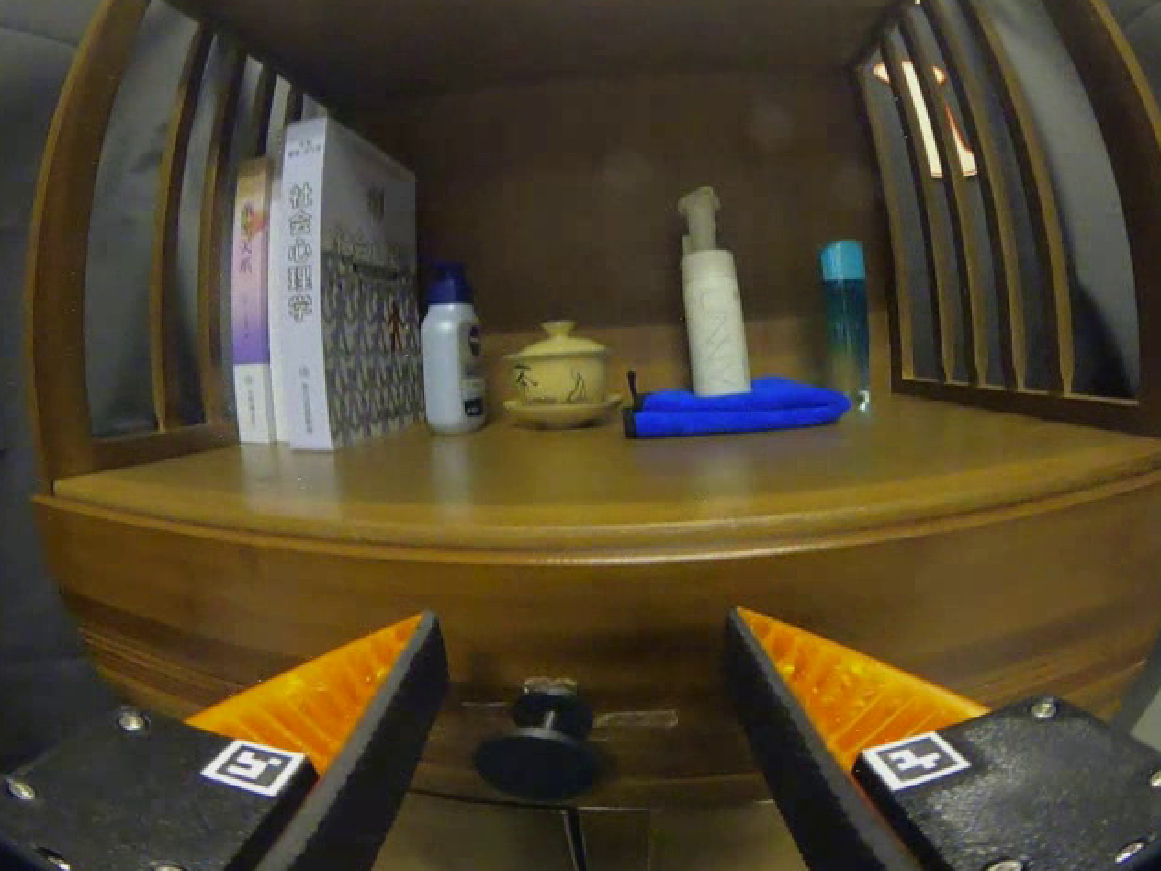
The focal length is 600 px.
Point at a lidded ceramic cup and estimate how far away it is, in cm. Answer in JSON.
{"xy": [559, 370], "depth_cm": 42.8}
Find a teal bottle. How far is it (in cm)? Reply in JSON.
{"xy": [842, 316], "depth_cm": 43.9}
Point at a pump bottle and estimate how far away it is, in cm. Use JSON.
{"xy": [715, 307], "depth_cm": 45.7}
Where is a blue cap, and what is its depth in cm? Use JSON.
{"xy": [449, 283], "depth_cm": 43.9}
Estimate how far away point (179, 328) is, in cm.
34.2
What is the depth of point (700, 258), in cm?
46.4
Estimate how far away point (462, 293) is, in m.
0.443
